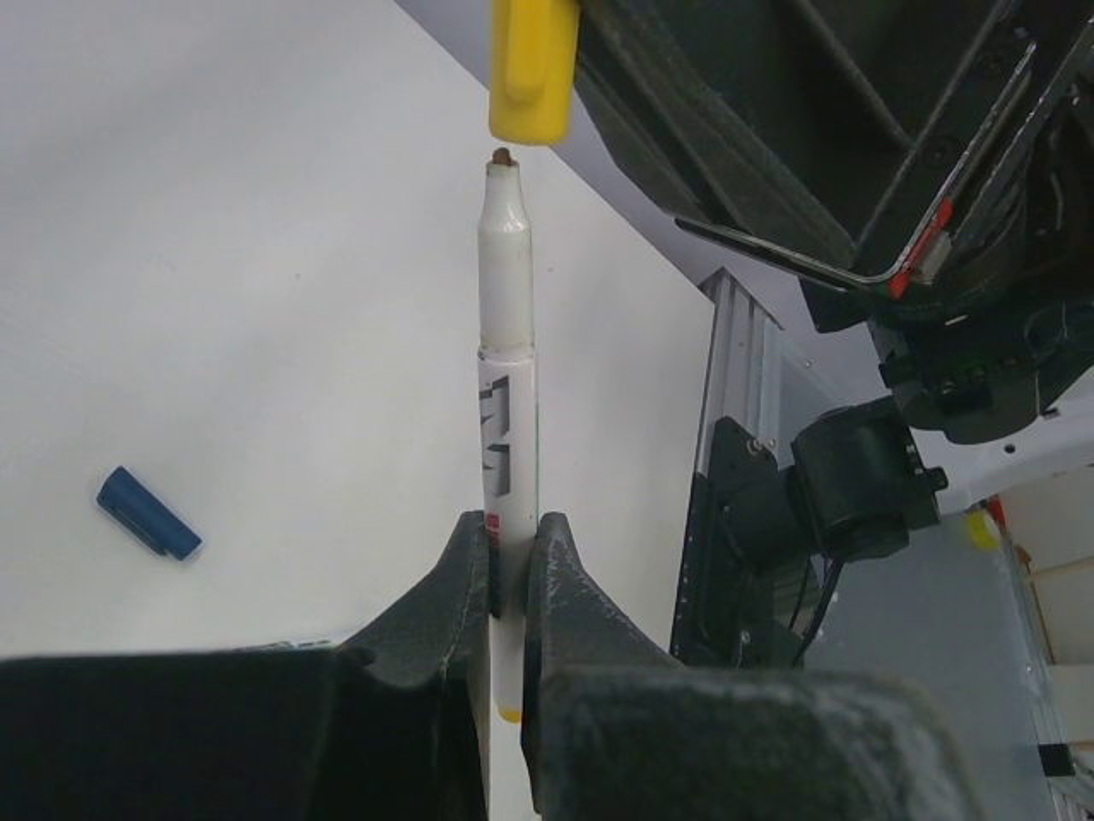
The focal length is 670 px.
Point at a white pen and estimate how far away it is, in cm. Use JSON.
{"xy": [506, 401], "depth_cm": 10.6}
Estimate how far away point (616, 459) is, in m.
0.455
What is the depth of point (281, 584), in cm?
27.8
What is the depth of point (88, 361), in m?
0.267
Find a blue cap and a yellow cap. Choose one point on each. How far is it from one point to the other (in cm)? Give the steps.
Blue cap: at (127, 500), depth: about 24.7 cm
Yellow cap: at (534, 55), depth: about 7.8 cm
Offset across the image: about 17.5 cm
Depth offset = 24.7 - 7.8 = 16.9 cm
Total distance = sqrt(offset across the image^2 + depth offset^2) = sqrt(17.5^2 + 16.9^2) = 24.3 cm
